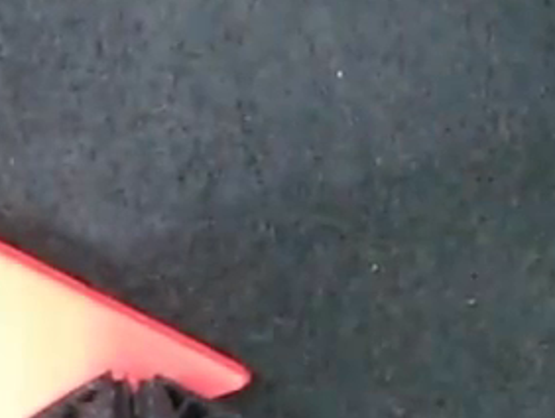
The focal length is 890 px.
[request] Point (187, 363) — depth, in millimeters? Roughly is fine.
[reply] 123 mm.
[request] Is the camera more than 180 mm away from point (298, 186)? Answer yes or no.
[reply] No.
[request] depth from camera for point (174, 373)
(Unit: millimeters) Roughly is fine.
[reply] 123 mm.
